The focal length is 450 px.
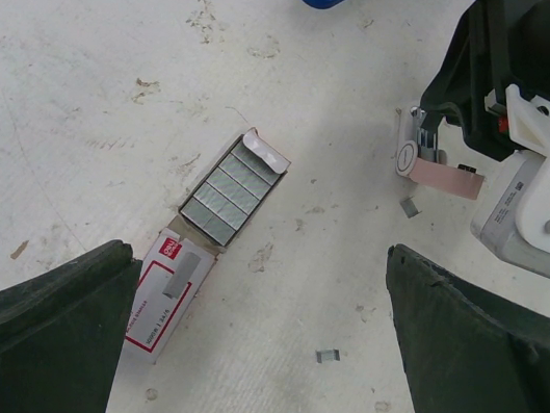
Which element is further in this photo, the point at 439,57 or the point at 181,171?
the point at 439,57

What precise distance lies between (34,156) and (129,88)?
0.072 meters

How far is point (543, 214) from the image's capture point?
6.44 inches

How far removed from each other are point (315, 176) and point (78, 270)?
8.64 inches

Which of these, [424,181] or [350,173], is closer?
[424,181]

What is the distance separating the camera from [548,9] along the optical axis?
19.6 cm

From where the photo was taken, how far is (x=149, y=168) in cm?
28.3

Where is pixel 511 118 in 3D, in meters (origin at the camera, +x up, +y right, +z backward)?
(0.036, 0.097, -0.183)

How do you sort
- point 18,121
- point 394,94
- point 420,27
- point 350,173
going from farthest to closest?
point 420,27 > point 394,94 > point 350,173 > point 18,121

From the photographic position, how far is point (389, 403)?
0.292m

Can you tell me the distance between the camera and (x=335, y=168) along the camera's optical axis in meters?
0.320

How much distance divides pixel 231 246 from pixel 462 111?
0.155 m

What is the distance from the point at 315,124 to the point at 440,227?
0.393ft

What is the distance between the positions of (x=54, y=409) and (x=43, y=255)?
18.1cm

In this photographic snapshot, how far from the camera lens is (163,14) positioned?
30.9cm

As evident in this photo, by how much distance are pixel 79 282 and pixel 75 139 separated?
0.633 ft

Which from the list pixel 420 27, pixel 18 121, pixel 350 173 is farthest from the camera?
pixel 420 27

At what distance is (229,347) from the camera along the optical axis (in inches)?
10.70

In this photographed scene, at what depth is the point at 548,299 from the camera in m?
0.346

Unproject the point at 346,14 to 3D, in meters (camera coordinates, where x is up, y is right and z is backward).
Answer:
(0.152, 0.057, -0.353)

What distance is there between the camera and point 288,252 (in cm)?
29.6

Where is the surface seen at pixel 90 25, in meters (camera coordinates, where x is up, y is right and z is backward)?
(0.119, -0.121, -0.292)
